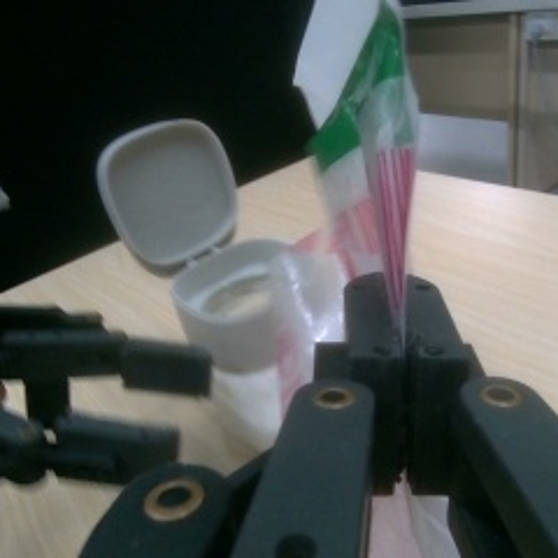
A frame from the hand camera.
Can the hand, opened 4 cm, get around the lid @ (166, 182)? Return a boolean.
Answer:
false
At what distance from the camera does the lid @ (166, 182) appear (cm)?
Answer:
28.4 cm
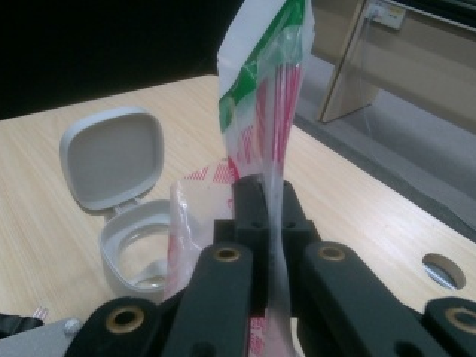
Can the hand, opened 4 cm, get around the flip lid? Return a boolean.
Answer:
false
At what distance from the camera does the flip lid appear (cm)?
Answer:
22.5 cm
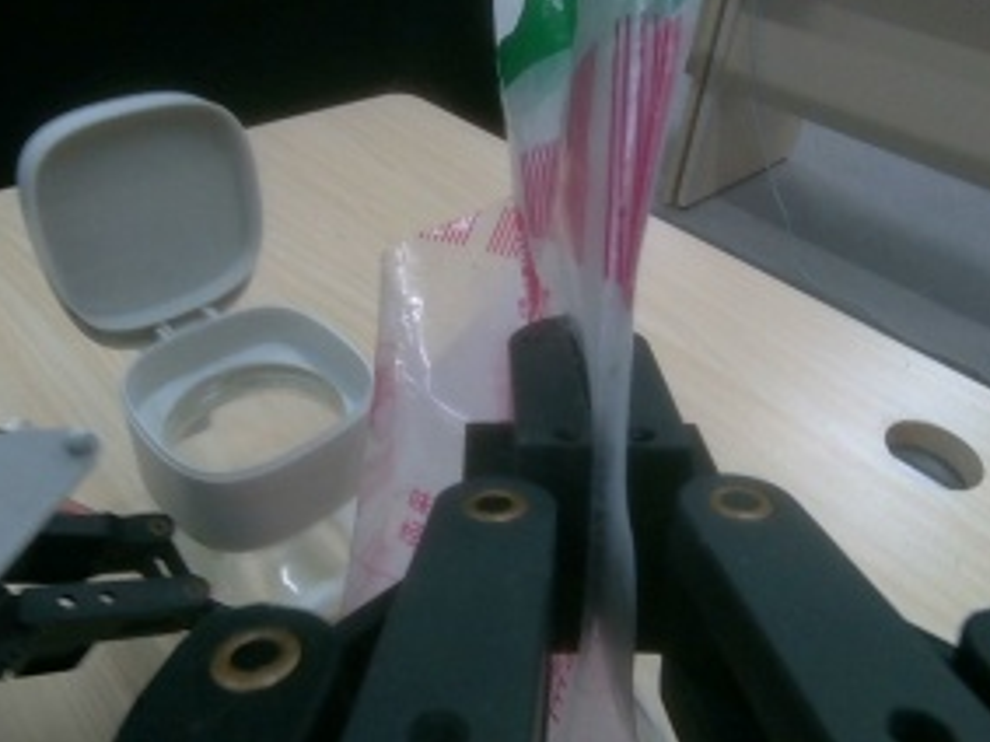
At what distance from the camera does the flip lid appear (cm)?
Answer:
24.2 cm
